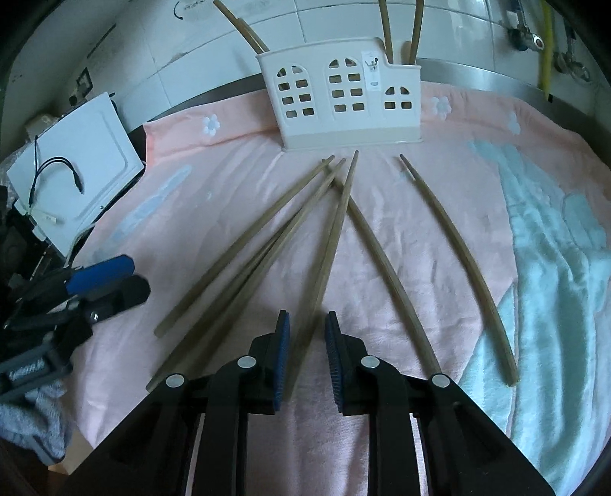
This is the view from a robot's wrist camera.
Query: Quick one: point (278, 139) or point (398, 216), which is farther out from the camera?
Result: point (278, 139)
Query: Estimate how far point (398, 216) lies from point (278, 139) in the physical scene. (Unit: m) Round it. Leave out the unit.
Result: 0.25
Query: What's the depth to point (475, 324) (m)? Round it. Leave out the unit.
Result: 0.10
Query: Tell me the distance from the viewpoint to point (245, 147). (Unit: m) Round it. Leave out the unit.
Result: 0.34
Query: Judging from the image, how far is point (488, 308) from point (245, 147) (m)? Round it. Leave out the unit.
Result: 0.38
